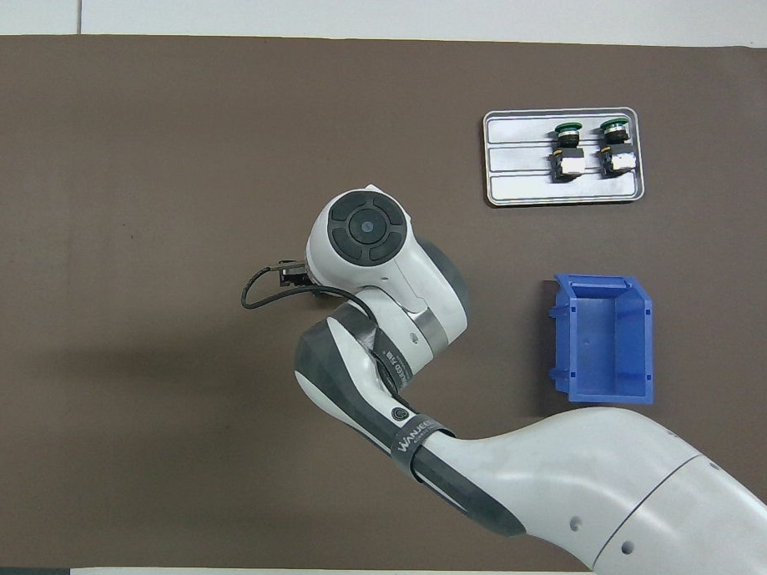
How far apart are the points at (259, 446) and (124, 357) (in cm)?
23.7
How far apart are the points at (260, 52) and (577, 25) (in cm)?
49.3
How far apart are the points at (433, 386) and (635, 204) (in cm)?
41.4
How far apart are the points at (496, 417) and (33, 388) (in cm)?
67.8
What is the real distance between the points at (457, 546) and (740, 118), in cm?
77.7
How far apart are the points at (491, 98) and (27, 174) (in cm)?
71.9
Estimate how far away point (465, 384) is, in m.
0.844
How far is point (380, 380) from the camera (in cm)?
50.9
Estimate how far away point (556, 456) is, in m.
0.391
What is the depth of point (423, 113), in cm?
88.0
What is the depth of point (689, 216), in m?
0.868
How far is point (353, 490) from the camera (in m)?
0.832
